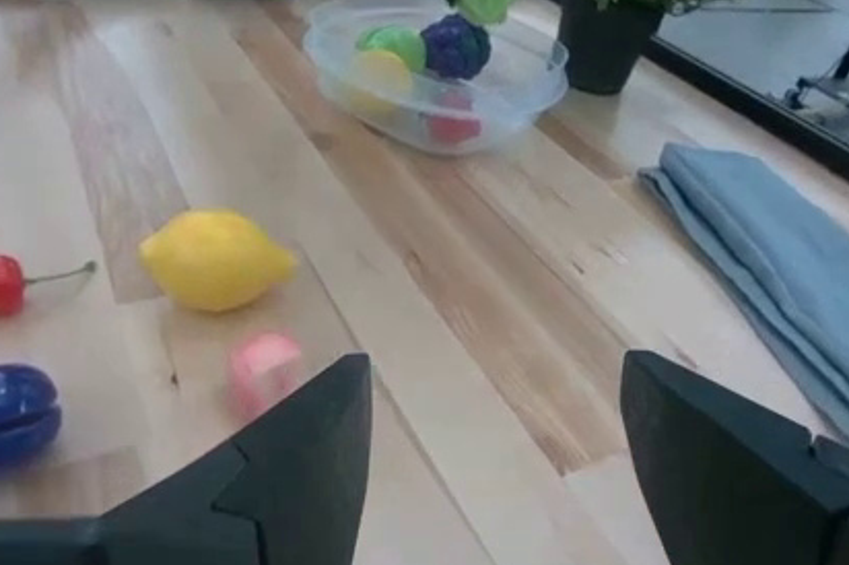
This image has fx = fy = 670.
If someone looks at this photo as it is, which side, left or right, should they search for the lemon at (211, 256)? Left
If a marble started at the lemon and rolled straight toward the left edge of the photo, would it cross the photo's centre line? No
